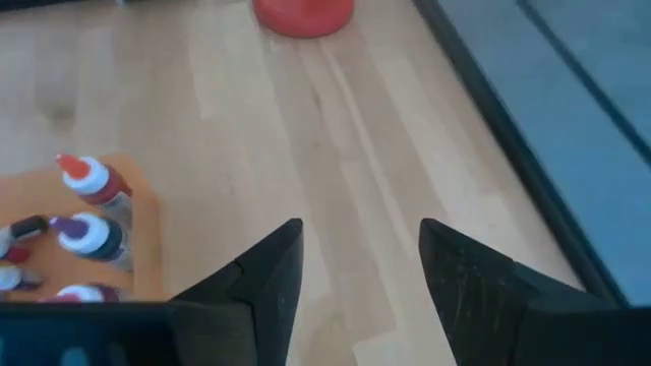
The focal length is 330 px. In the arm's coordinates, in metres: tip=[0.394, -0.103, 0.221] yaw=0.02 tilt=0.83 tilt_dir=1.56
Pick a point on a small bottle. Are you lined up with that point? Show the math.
Small bottle: at (94, 237)
Going straight down, the gripper lands at: (328, 312)
Gap right in the image ≈ -0.175 m
Gap up in the image ≈ 0.040 m
Image right, in the arm's axes = (cos(yaw), sin(yaw)) = (cos(0.02), sin(0.02)) = (1.000, 0.020)
Image up, in the arm's axes = (-sin(yaw), cos(yaw)) = (-0.020, 1.000)
Move = gap right × image right + gap up × image up = -0.175 × (1.000, 0.020) + 0.040 × (-0.020, 1.000) = (-0.176, 0.037) m
New position = tip + move = (0.394, -0.103) + (-0.176, 0.037) = (0.218, -0.066) m
Distance to move = √((-0.176)² + 0.037²) = 0.180 m
Lined up (within 0.02 m)? 0.180 ≥ 0.02, so no
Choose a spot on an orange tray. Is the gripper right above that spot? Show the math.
Orange tray: at (35, 193)
Going straight down, the gripper lands at: (328, 312)
Gap right in the image ≈ -0.276 m
Gap up in the image ≈ 0.096 m
Image right, in the arm's axes = (cos(yaw), sin(yaw)) = (cos(0.02), sin(0.02)) = (1.000, 0.020)
Image up, in the arm's axes = (-sin(yaw), cos(yaw)) = (-0.020, 1.000)
Move = gap right × image right + gap up × image up = -0.276 × (1.000, 0.020) + 0.096 × (-0.020, 1.000) = (-0.278, 0.090) m
New position = tip + move = (0.394, -0.103) + (-0.278, 0.090) = (0.116, -0.013) m
Distance to move = √((-0.278)² + 0.090²) = 0.292 m
Lined up (within 0.02 m)? 0.292 ≥ 0.02, so no
